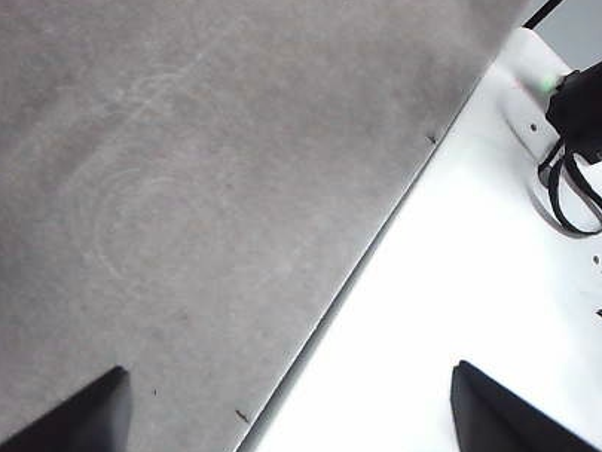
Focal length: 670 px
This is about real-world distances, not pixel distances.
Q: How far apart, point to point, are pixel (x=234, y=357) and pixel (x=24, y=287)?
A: 10.4 centimetres.
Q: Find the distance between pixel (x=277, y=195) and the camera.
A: 37.4 centimetres.
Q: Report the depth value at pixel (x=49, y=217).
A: 31.0 centimetres.
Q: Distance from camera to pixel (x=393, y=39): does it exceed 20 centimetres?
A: Yes.
